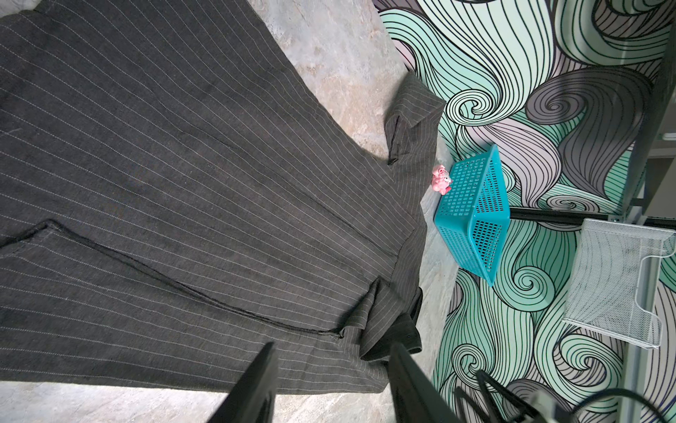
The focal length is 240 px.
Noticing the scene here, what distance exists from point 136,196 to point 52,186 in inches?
1.92

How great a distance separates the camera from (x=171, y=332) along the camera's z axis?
0.241 meters

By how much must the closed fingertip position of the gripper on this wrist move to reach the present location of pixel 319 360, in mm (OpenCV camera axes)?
(-22, 168, 294)

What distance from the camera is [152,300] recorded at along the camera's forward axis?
0.227 m

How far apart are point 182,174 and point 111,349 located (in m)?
0.159

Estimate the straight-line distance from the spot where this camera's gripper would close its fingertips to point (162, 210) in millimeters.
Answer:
217

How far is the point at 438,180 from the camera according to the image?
0.588 metres

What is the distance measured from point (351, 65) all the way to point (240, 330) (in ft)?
1.299

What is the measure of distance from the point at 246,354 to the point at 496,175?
2.473ft

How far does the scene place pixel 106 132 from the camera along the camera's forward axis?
195 millimetres

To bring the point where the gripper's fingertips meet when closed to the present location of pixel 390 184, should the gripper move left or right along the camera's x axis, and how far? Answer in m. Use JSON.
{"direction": "right", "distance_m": 0.114}

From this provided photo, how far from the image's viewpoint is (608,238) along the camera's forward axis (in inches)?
24.21

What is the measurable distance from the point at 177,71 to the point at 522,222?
1.022 m

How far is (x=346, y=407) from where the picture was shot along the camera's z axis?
18.38 inches

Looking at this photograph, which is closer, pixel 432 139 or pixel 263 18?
pixel 263 18

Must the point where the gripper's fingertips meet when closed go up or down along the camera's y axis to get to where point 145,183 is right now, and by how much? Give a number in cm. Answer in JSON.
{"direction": "up", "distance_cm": 8.0}

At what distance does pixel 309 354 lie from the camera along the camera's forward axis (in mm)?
372

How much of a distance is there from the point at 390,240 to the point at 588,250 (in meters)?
0.573

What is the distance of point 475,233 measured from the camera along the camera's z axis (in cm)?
84.3

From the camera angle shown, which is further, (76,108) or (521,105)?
(521,105)

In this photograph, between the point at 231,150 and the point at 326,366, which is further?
the point at 326,366

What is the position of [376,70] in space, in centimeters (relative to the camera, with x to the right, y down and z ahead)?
(7.9, -24.7, 42.5)

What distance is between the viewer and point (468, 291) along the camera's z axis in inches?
33.49

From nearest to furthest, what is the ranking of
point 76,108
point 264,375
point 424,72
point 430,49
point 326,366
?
1. point 264,375
2. point 76,108
3. point 326,366
4. point 430,49
5. point 424,72

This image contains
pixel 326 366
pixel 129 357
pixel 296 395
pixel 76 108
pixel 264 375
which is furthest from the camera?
pixel 326 366

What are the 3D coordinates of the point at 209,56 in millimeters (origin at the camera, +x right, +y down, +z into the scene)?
(-126, -153, 241)

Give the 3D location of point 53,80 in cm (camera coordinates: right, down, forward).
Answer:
(-20.5, -9.4, 17.3)
